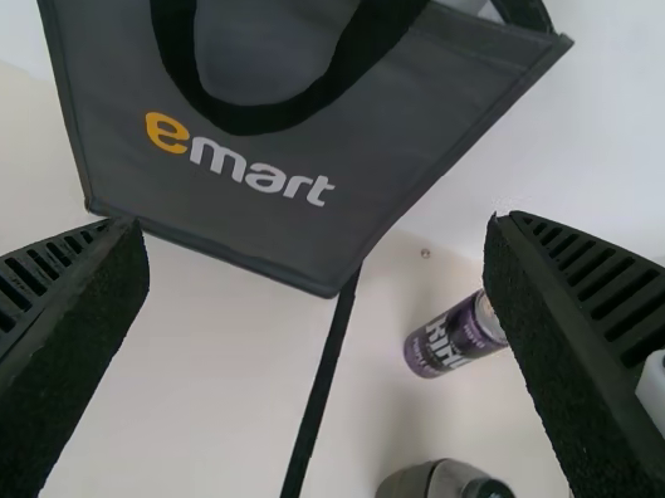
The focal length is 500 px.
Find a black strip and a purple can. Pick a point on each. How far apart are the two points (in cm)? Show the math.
Black strip: at (316, 406), depth ≈ 50.7 cm
Purple can: at (467, 333), depth ≈ 46.3 cm
Offset across the image ≈ 16.9 cm
Depth offset = 50.7 - 46.3 = 4.4 cm
Total distance = √(offset across the image² + depth offset²) = √(16.9² + 4.4²) = 17.5 cm
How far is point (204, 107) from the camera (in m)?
0.317
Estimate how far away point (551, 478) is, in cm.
55.6
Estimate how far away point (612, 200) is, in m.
0.527
